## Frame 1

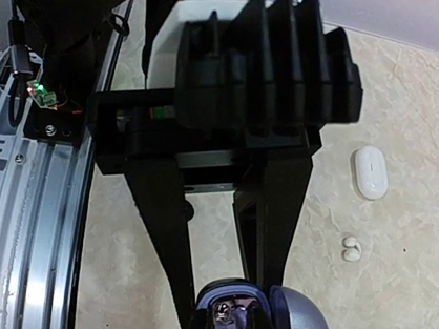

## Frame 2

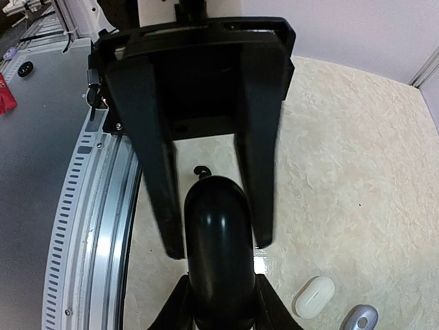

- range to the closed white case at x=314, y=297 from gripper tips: 9.8 inches.
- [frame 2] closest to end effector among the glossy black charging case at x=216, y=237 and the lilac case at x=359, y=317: The glossy black charging case.
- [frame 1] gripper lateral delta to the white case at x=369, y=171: Right by 6.7 inches.
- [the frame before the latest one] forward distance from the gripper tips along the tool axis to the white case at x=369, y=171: 11.1 inches.
